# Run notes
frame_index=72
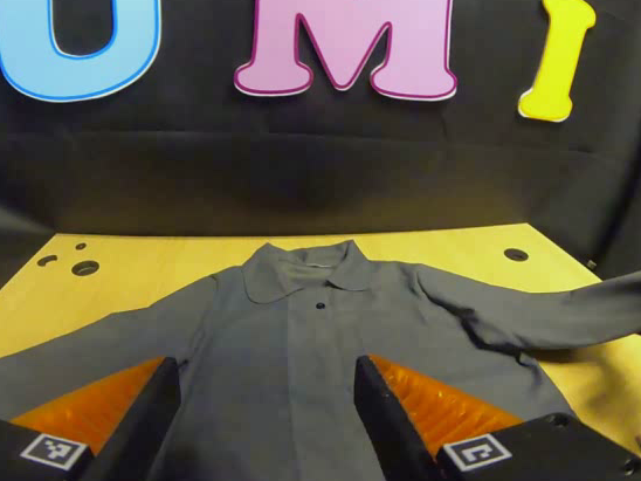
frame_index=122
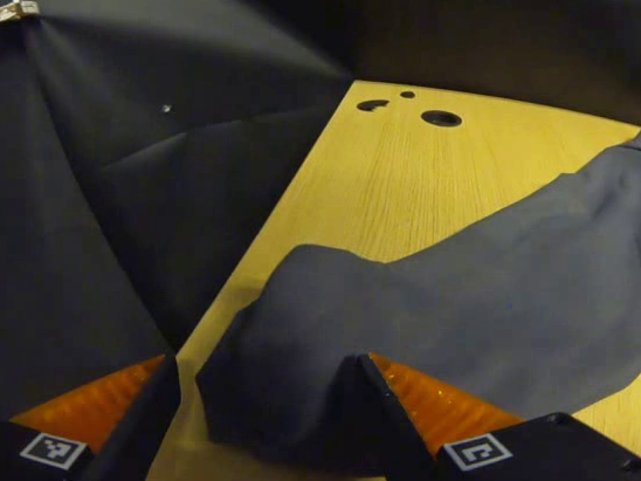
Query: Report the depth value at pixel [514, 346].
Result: approx. 191 mm
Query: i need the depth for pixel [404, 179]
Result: approx. 369 mm
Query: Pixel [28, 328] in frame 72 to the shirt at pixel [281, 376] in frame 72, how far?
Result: approx. 404 mm
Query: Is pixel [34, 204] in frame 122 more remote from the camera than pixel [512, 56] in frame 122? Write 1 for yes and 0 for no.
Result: 0
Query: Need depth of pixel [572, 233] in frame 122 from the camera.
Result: approx. 270 mm
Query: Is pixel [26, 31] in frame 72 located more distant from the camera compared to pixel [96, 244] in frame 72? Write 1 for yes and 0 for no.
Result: 0
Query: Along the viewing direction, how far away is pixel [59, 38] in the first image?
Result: approx. 394 mm
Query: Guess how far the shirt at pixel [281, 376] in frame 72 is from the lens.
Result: approx. 452 mm
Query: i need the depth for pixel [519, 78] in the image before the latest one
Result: approx. 573 mm
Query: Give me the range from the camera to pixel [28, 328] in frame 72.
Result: approx. 448 mm
